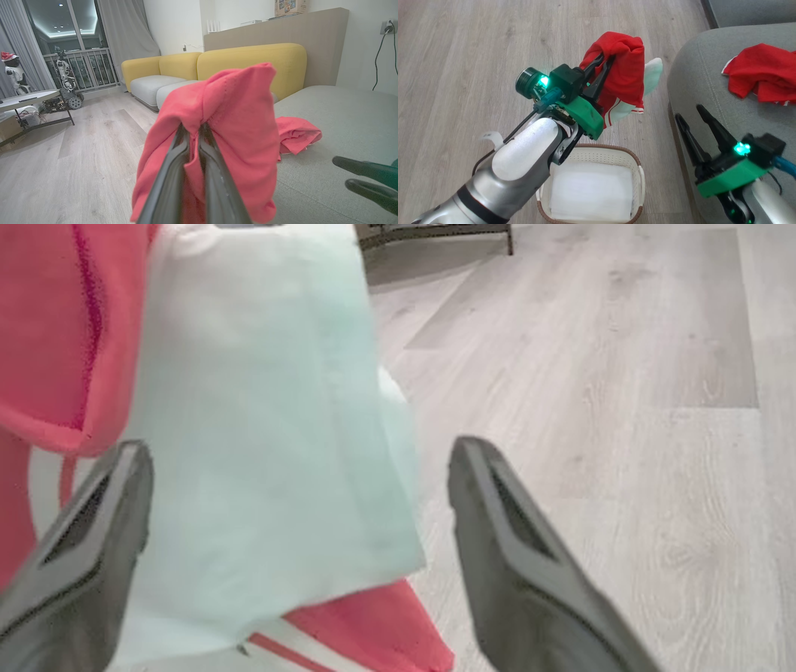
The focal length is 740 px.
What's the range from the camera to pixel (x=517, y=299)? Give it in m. roughly 2.001 m
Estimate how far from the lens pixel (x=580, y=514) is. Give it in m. roughly 1.114 m
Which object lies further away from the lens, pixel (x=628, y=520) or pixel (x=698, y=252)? pixel (x=698, y=252)
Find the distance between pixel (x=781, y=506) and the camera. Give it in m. roughly 1.075 m
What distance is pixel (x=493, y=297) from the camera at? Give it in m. roughly 2.031 m
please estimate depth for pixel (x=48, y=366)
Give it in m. roughly 0.200 m
